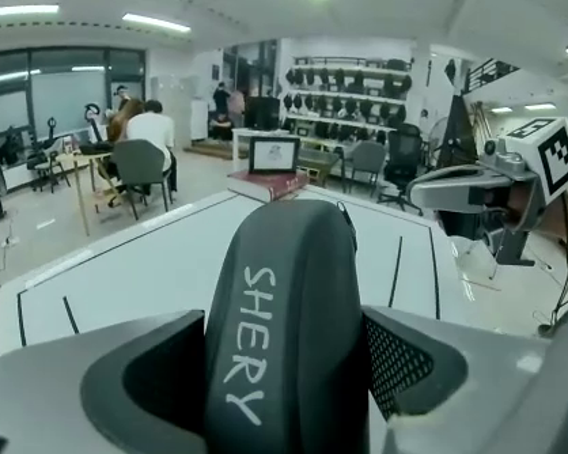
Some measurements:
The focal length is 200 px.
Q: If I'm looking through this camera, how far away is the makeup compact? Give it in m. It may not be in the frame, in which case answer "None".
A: None
Q: Give a pixel on the case, and its distance along the optical axis in m. It may not be in the frame, in which case answer "None".
A: (x=287, y=264), 0.08 m
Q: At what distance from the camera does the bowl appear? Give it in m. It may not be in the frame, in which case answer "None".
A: None
Q: For this image, determine the depth of point (x=355, y=113). Give it in m.
A: 2.78 m
